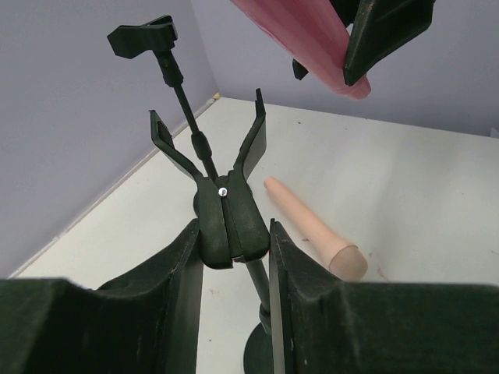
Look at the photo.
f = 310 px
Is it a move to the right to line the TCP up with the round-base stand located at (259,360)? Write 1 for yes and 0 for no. 1
